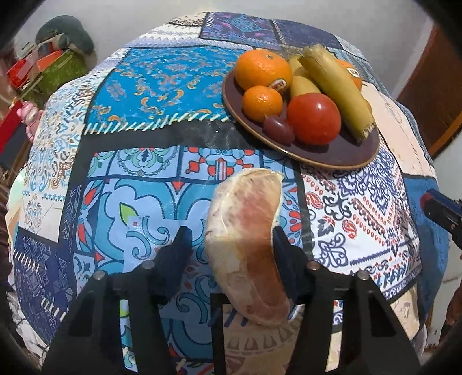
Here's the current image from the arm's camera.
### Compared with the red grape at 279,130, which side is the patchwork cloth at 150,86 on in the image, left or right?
Left

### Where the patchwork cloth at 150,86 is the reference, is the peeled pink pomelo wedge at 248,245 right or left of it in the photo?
Right

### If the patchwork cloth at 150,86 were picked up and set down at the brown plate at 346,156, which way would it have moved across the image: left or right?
Right

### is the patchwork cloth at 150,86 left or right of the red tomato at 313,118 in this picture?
Left

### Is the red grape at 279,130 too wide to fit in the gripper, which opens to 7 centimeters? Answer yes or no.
No

